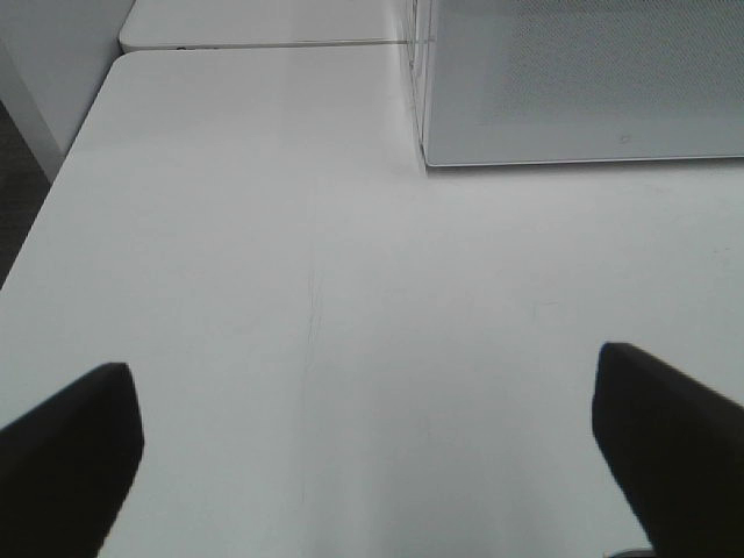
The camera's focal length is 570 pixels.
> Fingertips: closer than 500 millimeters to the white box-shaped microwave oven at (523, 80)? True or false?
true
